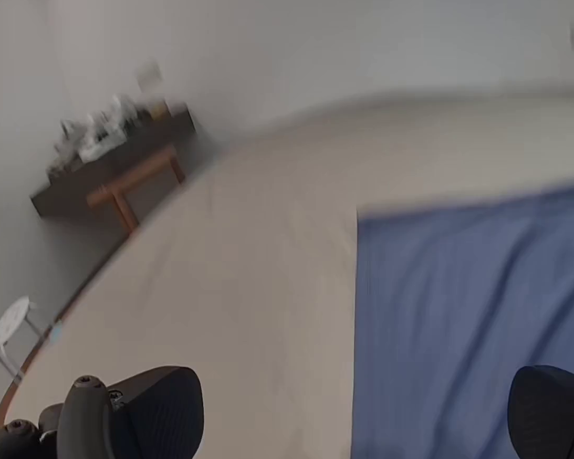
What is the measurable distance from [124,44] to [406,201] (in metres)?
1.749

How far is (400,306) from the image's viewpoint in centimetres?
32.5

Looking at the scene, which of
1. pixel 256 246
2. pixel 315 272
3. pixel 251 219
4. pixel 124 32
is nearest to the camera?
pixel 315 272

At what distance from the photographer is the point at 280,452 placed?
234 mm

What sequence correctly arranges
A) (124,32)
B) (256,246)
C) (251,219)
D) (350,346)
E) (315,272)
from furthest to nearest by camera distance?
(124,32)
(251,219)
(256,246)
(315,272)
(350,346)

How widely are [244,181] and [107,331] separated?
1.794 ft

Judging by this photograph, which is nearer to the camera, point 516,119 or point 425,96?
point 516,119

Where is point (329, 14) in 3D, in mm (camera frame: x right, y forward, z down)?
(129, 1056, -915)

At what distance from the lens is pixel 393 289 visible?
1.148 feet

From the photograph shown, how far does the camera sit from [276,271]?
46.7cm

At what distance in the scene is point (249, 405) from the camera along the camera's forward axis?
11.37 inches

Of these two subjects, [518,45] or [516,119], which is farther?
[518,45]

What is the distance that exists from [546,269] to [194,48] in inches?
63.30

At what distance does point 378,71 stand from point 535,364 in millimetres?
1264

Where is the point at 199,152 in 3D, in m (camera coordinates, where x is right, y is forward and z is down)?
(-0.505, 1.623, -0.423)

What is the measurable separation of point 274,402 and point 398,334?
0.153 m

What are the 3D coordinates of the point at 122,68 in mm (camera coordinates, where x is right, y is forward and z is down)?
(-1007, 1435, -900)

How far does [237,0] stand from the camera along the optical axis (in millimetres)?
1108

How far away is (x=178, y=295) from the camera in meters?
0.503

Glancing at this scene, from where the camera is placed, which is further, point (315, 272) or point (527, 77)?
point (527, 77)

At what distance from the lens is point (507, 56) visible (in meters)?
0.900

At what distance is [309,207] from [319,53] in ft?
3.039

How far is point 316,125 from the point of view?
3.785 feet
